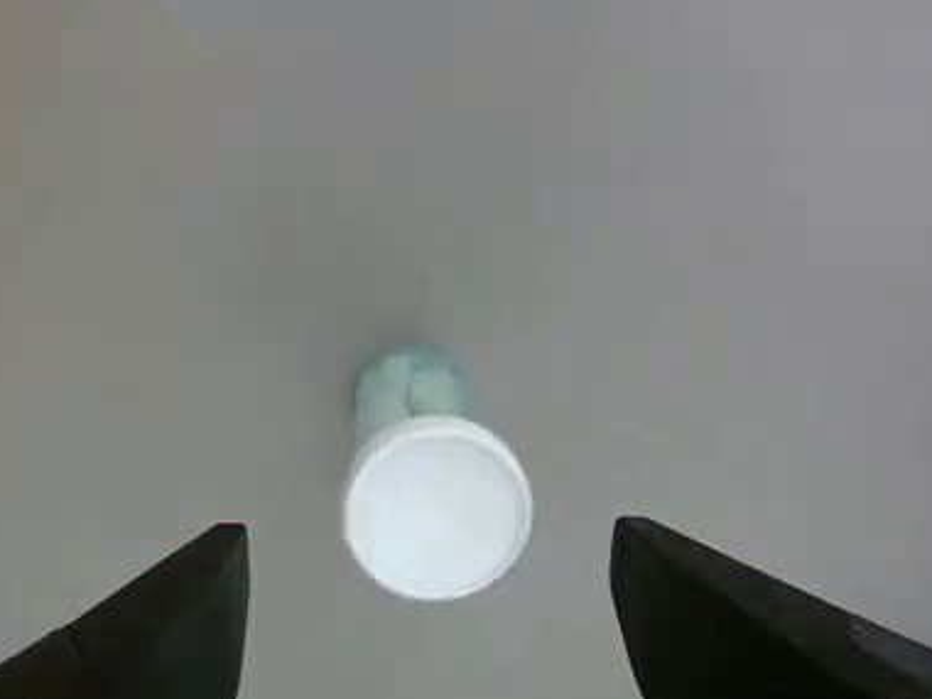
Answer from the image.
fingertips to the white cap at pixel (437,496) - 1.3 cm
